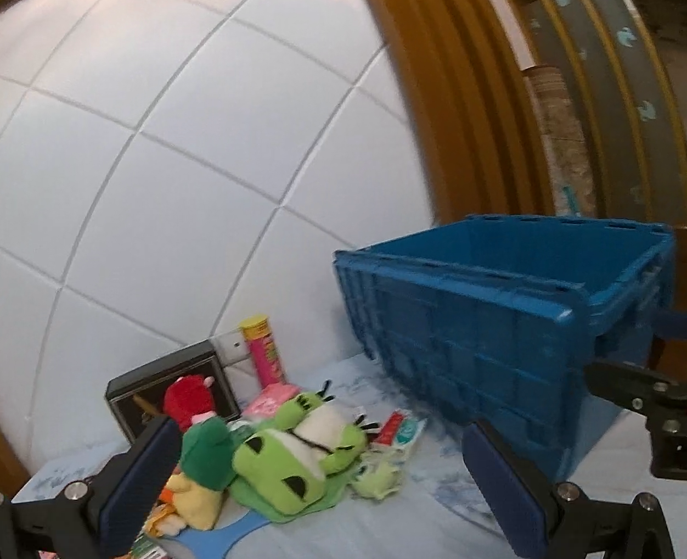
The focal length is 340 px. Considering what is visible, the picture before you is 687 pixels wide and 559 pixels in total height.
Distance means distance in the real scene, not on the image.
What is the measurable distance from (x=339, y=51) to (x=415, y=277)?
0.771m

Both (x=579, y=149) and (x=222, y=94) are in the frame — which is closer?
(x=222, y=94)

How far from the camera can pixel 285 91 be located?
0.788 metres

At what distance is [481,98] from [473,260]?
50.0 cm

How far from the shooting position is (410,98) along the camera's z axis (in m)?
0.870

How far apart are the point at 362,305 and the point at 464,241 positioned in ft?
1.273

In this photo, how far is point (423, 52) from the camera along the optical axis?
0.804m

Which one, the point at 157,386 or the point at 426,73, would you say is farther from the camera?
the point at 426,73

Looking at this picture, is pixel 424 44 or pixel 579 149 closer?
pixel 424 44

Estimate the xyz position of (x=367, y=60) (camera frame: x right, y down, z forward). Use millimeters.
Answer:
(83, -662, 861)

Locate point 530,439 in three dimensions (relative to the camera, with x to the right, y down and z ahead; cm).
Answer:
(21.2, 16.7, 30.1)

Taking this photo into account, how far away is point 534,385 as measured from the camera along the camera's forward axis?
28.3cm

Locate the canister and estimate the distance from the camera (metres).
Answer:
[264,351], 0.726 metres

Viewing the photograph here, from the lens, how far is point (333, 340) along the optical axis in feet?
3.005

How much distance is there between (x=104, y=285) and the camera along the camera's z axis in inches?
26.35

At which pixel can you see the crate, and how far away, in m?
(500, 346), 0.318 m

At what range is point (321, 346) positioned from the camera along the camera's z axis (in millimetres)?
904

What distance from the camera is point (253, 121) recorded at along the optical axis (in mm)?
769

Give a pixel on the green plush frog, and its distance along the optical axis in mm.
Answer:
[289, 458], 402 mm

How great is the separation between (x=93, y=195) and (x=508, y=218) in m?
0.984
